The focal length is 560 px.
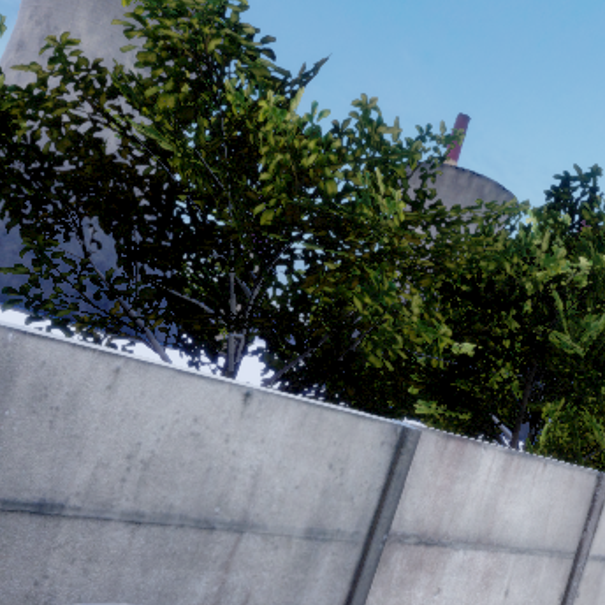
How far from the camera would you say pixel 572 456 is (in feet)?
24.7

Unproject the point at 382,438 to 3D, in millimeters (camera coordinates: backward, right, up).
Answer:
(-4122, 620, -1043)

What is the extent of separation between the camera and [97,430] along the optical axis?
334 centimetres

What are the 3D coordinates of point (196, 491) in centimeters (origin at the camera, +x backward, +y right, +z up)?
(-359, -65, -121)

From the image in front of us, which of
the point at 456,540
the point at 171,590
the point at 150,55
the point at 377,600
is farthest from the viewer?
the point at 150,55

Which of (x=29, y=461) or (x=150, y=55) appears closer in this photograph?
(x=29, y=461)

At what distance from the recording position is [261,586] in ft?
12.5

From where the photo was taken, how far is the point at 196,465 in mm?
3575

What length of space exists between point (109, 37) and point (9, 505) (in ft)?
268

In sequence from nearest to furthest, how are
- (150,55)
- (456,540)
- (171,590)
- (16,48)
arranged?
(171,590) → (456,540) → (150,55) → (16,48)

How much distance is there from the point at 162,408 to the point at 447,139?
6117 mm

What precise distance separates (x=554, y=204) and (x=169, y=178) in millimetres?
5804

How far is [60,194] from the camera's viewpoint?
7.86 meters

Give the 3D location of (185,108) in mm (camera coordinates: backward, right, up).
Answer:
(-6555, -1142, 1980)

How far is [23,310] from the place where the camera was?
212 feet

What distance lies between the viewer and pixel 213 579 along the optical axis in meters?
3.68

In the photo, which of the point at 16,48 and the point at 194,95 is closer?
the point at 194,95

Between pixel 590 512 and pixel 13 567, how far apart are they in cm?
524

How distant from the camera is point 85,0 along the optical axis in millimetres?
75618

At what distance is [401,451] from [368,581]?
3.49ft

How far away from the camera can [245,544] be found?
12.3 ft

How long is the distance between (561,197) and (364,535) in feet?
22.7
